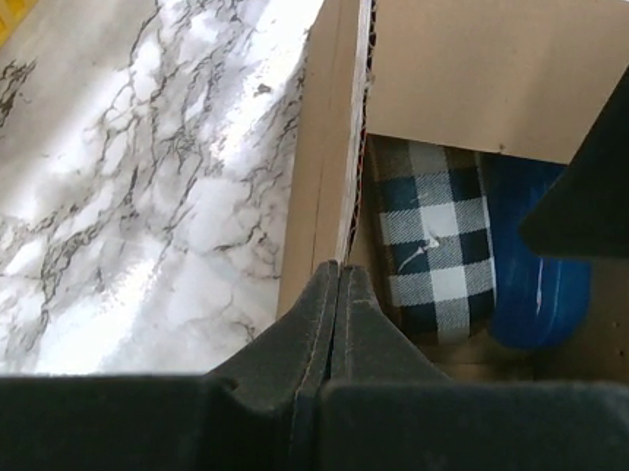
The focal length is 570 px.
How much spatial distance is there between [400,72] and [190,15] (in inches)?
5.63

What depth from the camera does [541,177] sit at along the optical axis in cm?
29.0

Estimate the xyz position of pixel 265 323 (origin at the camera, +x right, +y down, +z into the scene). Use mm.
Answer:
(-26, 48, 319)

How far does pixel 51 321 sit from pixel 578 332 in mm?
277

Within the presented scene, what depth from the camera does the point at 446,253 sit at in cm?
29.5

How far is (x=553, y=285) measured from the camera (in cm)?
28.9

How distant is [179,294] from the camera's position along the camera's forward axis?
12.25 inches

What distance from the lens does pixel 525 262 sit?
295 millimetres

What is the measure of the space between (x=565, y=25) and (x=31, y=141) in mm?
265

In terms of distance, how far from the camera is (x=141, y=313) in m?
0.308

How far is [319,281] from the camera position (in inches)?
5.08

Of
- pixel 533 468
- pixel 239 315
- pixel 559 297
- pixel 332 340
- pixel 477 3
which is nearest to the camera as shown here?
pixel 533 468

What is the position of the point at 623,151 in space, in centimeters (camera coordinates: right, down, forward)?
(8.8, -2.4, 15.4)

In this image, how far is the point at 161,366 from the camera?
0.308 meters

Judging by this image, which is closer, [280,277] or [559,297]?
[559,297]

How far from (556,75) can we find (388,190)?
3.97 inches

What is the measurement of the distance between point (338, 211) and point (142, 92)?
0.654ft

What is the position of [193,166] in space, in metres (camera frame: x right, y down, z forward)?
(-0.065, -0.038, 0.315)

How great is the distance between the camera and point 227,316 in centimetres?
31.5

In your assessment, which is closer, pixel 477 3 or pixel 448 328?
pixel 477 3

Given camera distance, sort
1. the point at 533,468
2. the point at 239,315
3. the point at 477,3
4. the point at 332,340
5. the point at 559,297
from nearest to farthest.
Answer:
the point at 533,468
the point at 332,340
the point at 477,3
the point at 559,297
the point at 239,315

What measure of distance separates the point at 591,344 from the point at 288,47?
9.26 inches
